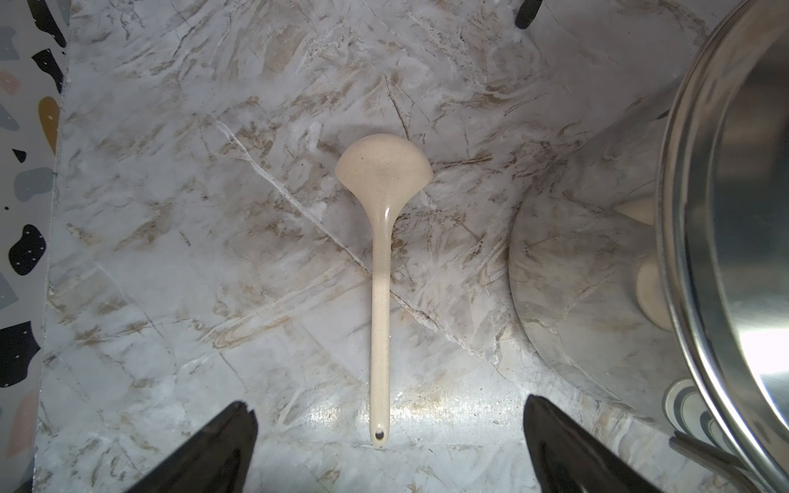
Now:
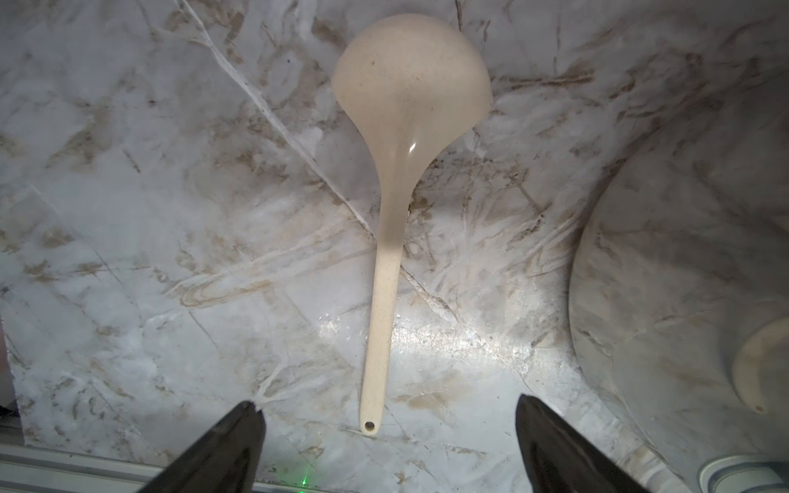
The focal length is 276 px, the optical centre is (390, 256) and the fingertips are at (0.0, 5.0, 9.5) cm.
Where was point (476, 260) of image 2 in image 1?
[443, 278]
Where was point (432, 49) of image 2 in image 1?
[394, 149]
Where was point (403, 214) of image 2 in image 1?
[388, 251]
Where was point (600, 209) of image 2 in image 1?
[517, 232]
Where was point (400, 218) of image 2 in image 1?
[386, 253]
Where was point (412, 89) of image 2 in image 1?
[385, 169]
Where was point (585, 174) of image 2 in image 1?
[502, 212]
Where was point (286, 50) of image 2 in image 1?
[300, 158]
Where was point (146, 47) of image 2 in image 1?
[205, 164]
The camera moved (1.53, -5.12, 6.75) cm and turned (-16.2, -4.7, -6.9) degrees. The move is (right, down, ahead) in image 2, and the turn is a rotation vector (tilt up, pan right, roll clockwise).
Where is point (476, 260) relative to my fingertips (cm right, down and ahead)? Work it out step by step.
Match in image 1: (443, 278)
Lens distortion: small
Corrected for the turn = (443, 278) rotated by (16.2, 4.7, 6.9) degrees = (470, 207)
Disparity in y = 207 - 260 = -53 px
Pixels from centre = 207 - 256 = -49 px
Depth = (focal length * move down - pixels from centre * move ahead) / disparity = (276 * (-5.12) - (-49) * 6.75) / (-53) = (-1413.12 - (-330.75)) / (-53) = -1082.37 / (-53) = 20.4 cm
Right of the camera = (x - centre x) * depth / focal length = (476 - 390) * 20.4 / 276 = 6.4 cm
Down from the camera = (y - centre y) * depth / focal length = (260 - 256) * 20.4 / 276 = 0.3 cm
Offset = (right, down, depth) - fingertips = (6.4, 0.3, 20.4) - (0.0, 5.0, 9.5) = (6.4, -4.7, 10.9) cm
Between the fingers? no
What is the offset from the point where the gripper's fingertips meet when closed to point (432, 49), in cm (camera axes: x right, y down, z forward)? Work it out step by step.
Match in image 1: (394, 149)
Lens distortion: small
Corrected for the turn = (394, 149) rotated by (16.2, 4.7, 6.9) degrees = (440, 47)
Disparity in x = 440 - 432 = 8 px, too small to triangulate
Estimated depth: about 12.9 cm
Right of the camera: about 2.0 cm
Down from the camera: about -9.1 cm
Offset = (right, down, depth) - fingertips = (2.0, -9.1, 12.9) - (0.0, 5.0, 9.5) = (2.0, -14.1, 3.4) cm
Between the fingers? no
